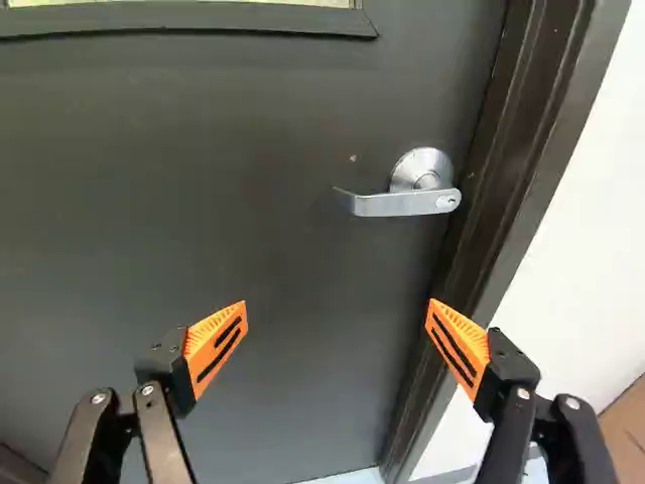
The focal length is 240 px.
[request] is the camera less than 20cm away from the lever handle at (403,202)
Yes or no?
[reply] No
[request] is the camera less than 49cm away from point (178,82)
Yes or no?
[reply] Yes
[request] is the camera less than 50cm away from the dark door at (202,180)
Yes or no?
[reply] Yes
